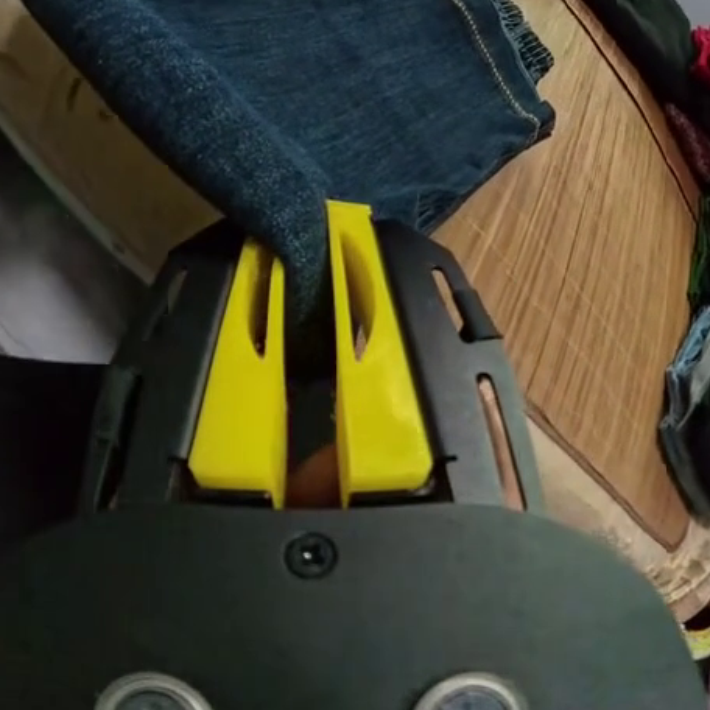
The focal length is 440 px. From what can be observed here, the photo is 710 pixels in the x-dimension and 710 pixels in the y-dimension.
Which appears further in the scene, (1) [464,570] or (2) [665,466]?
(2) [665,466]

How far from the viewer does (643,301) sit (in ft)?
2.625

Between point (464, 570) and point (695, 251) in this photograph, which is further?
point (695, 251)

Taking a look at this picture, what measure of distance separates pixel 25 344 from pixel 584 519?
115.7cm

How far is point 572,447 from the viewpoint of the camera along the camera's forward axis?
0.639m

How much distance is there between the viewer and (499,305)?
0.551 meters

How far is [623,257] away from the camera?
76.1cm

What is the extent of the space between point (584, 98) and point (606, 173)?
170mm

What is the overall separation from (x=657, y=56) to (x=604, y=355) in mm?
931

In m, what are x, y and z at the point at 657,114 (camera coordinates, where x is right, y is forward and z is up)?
(0.922, 0.977, 0.623)

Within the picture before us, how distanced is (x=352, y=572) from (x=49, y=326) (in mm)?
1054

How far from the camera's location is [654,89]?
0.974 m

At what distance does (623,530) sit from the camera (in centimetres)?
74.8

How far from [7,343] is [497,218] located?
1024mm

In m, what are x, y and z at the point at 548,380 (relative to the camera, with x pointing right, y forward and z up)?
(0.276, 0.607, -0.048)

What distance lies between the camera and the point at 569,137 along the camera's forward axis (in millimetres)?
686

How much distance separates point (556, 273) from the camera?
0.630 meters

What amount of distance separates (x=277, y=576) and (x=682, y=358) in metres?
1.107

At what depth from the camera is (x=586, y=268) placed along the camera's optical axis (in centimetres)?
67.9

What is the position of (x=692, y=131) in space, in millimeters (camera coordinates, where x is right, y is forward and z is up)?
(1096, 1023, 601)
